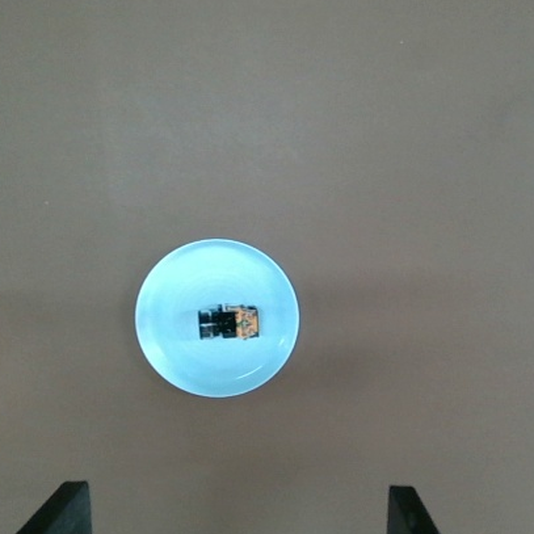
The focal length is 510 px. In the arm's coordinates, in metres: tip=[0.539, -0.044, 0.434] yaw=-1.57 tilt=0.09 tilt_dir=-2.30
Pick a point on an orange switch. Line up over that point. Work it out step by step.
Orange switch: at (231, 322)
Spot straight below the gripper: (238, 298)
Error right in the image: about -0.009 m
Error up in the image: about -0.023 m
Image right, in the arm's axes = (cos(yaw), sin(yaw)) = (cos(-1.57), sin(-1.57)) = (0.001, -1.000)
Image up, in the arm's axes = (-sin(yaw), cos(yaw)) = (1.000, 0.001)
Move = error right * image right + error up * image up = -0.009 * (0.001, -1.000) + (-0.023) * (1.000, 0.001) = (-0.023, 0.009) m
Goal = tip + move = (0.539, -0.044) + (-0.023, 0.009) = (0.516, -0.035) m
Length of the move = sqrt((-0.023)^2 + 0.009^2) = 0.025 m
Already lined up (within 0.02 m)? 0.025 >= 0.02, so no
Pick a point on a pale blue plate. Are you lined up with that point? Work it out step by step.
Pale blue plate: at (171, 354)
Spot straight below the gripper: (238, 298)
Error right in the image: about -0.081 m
Error up in the image: about -0.065 m
Image right, in the arm's axes = (cos(yaw), sin(yaw)) = (cos(-1.57), sin(-1.57)) = (0.001, -1.000)
Image up, in the arm's axes = (-sin(yaw), cos(yaw)) = (1.000, 0.001)
Move = error right * image right + error up * image up = -0.081 * (0.001, -1.000) + (-0.065) * (1.000, 0.001) = (-0.065, 0.081) m
Goal = tip + move = (0.539, -0.044) + (-0.065, 0.081) = (0.474, 0.037) m
Length of the move = sqrt((-0.065)^2 + 0.081^2) = 0.104 m
Lined up (within 0.02 m)? 0.104 >= 0.02, so no
